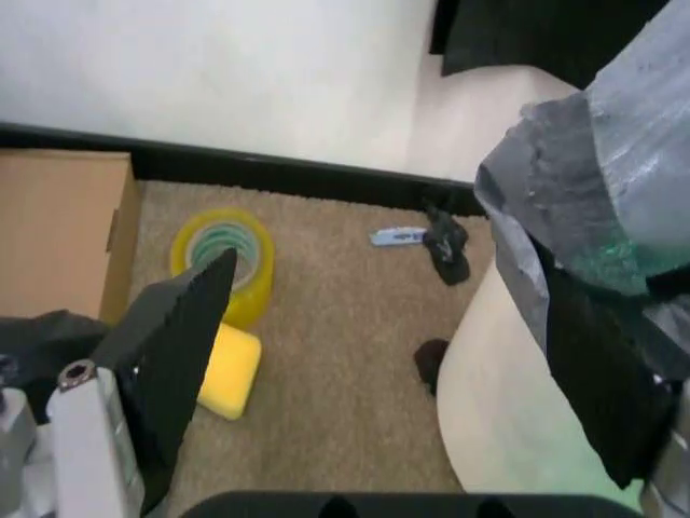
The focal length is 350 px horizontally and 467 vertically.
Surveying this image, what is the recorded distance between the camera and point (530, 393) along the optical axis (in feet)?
0.90

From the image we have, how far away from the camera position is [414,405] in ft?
1.41

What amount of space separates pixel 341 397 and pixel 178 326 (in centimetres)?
34.6

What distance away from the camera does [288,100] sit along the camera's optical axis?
0.46 metres

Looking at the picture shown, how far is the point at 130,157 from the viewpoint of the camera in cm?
48.0

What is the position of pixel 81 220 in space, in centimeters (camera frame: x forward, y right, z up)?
(37.5, -28.6, 3.2)

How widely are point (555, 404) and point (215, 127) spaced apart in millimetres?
452

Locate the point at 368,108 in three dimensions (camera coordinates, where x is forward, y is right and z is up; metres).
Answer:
(0.483, 0.032, 0.157)

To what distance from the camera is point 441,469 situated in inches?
15.48

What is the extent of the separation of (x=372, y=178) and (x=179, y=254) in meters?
0.29

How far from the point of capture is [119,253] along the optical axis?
1.280 ft

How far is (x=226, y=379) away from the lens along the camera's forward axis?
14.43 inches

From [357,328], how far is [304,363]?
0.08m

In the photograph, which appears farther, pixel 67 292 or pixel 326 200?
pixel 326 200

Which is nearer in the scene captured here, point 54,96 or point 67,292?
point 67,292

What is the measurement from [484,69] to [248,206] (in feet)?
1.18

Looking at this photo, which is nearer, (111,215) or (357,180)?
(111,215)

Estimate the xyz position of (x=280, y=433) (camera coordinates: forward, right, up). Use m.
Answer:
(0.381, -0.070, -0.141)

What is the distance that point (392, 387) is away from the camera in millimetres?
435

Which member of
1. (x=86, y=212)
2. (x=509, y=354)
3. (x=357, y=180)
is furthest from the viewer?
(x=357, y=180)

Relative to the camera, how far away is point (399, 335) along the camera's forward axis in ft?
1.56

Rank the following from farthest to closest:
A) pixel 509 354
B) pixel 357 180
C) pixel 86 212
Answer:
pixel 357 180, pixel 86 212, pixel 509 354

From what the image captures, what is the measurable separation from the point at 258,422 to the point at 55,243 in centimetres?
25.1
